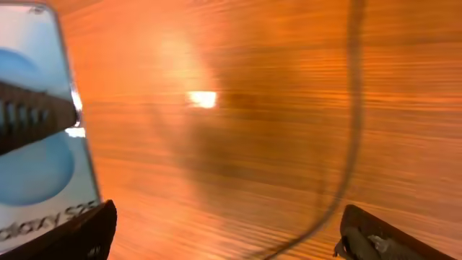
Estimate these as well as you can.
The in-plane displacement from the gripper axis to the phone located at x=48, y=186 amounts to 113 millimetres left and 22 millimetres down.
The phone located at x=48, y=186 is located 123 millimetres from the end effector's fingertips.
